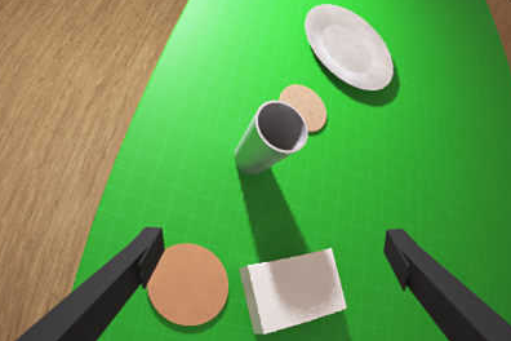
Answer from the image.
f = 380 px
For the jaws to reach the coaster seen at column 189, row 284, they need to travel 10.0 centimetres to the left, 17.6 centimetres down and 21.2 centimetres forward.
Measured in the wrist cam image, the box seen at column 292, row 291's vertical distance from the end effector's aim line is 19.6 centimetres down.
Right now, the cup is 34.2 centimetres from the gripper tips.
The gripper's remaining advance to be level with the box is 23.1 centimetres.
